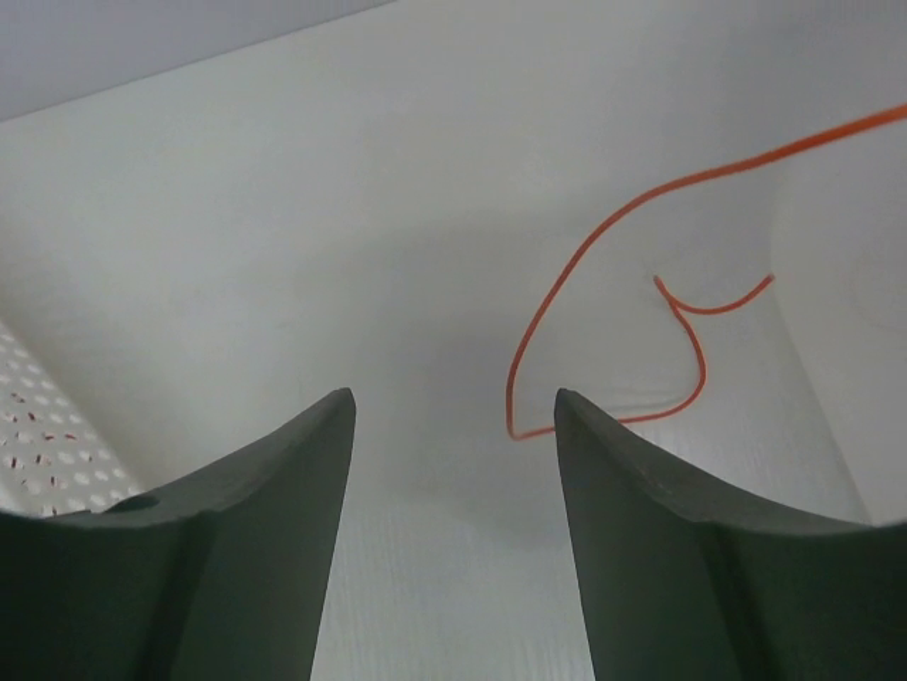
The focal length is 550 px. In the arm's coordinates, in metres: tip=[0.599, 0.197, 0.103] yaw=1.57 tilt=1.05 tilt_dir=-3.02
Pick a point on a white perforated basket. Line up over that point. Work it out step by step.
White perforated basket: at (58, 467)
Where the gripper would land: (493, 420)
Error right in the picture ≈ -0.160 m
Error up in the picture ≈ -0.019 m
Picture right, in the arm's axes = (cos(yaw), sin(yaw)) = (cos(1.57), sin(1.57)) = (0.001, 1.000)
Picture up, in the arm's axes = (-sin(yaw), cos(yaw)) = (-1.000, 0.001)
Move = error right × picture right + error up × picture up = -0.160 × (0.001, 1.000) + (-0.019) × (-1.000, 0.001) = (0.019, -0.160) m
Target = tip + move = (0.599, 0.197) + (0.019, -0.160) = (0.618, 0.037) m
Distance to move = √(0.019² + (-0.160)²) = 0.161 m
Already lined up (within 0.02 m)? 0.161 ≥ 0.02, so no
